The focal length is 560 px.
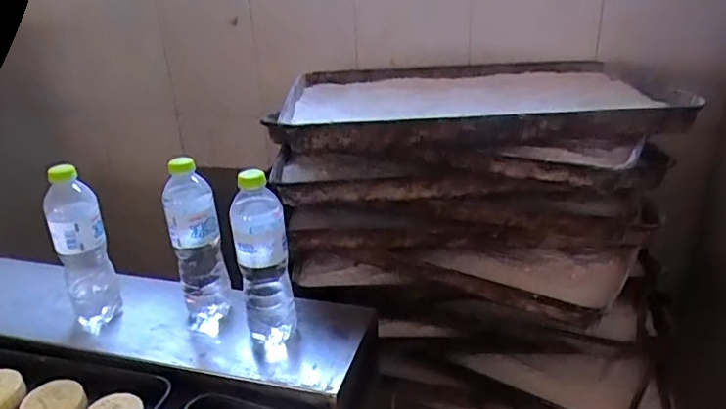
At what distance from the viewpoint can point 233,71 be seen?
131.8cm

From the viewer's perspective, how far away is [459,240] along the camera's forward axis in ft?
2.90

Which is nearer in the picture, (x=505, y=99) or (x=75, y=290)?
(x=75, y=290)

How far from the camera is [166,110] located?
1480mm

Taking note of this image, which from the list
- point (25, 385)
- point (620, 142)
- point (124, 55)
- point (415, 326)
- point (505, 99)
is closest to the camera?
point (25, 385)

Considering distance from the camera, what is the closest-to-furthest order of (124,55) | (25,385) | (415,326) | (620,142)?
(25,385) → (620,142) → (415,326) → (124,55)

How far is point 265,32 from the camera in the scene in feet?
4.11

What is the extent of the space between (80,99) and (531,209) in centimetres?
127.3

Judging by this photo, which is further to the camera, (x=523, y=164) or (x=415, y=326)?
(x=415, y=326)

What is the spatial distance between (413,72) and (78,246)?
26.55 inches

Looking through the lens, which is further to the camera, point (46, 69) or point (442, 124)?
point (46, 69)

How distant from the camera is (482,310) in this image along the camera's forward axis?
2.921ft

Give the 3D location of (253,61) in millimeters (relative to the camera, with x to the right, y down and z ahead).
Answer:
(-248, -325, 1276)

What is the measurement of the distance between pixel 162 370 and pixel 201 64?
33.82 inches

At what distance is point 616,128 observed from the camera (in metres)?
0.80

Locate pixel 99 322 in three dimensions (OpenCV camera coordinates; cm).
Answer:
(-37.3, 16.7, 79.6)

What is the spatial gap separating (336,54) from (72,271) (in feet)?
2.27

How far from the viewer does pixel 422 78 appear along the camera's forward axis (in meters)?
1.11

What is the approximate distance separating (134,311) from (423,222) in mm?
451

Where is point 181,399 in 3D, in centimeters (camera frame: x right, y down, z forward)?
(-22.7, 24.4, 70.3)

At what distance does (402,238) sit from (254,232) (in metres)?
0.29

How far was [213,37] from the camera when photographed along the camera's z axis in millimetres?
1288

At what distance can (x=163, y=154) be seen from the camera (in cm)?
155.9
